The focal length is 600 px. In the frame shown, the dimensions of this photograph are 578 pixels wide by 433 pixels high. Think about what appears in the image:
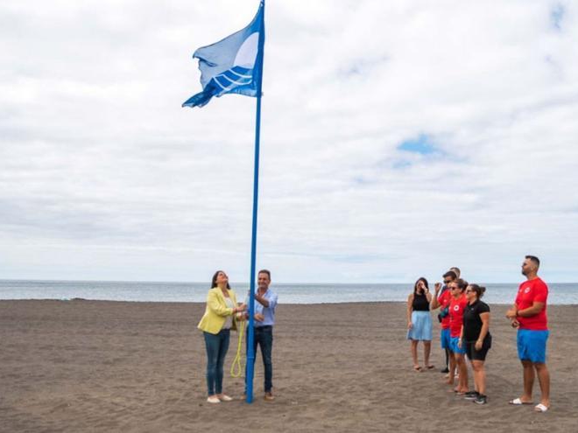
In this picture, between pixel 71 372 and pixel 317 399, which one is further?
pixel 71 372

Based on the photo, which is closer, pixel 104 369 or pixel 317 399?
pixel 317 399

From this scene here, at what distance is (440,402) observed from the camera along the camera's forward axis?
28.4 ft

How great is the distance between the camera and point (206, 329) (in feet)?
28.3

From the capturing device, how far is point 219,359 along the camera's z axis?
8.86 meters

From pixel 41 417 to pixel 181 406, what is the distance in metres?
1.88

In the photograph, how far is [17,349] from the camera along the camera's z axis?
1516cm

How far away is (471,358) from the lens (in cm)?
856

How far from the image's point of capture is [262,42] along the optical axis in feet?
29.9

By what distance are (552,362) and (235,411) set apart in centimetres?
785

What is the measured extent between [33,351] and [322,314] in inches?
617

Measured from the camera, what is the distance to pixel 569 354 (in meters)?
14.1

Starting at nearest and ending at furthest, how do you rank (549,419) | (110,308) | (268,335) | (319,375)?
(549,419) < (268,335) < (319,375) < (110,308)

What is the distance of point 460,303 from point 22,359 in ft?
32.0

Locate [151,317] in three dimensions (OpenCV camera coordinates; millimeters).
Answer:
(-5931, 4404, 26205)

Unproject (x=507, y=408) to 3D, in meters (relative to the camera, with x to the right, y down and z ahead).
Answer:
(3.06, 2.68, 8.25)

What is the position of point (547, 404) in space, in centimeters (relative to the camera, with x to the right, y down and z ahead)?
(355, 258, 806)

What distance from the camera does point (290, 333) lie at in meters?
19.5

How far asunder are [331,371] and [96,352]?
6.30 metres

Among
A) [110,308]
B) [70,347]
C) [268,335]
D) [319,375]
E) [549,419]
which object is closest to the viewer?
[549,419]

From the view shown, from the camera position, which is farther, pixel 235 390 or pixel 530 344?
pixel 235 390

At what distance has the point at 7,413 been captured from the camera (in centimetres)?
860

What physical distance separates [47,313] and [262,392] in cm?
1990
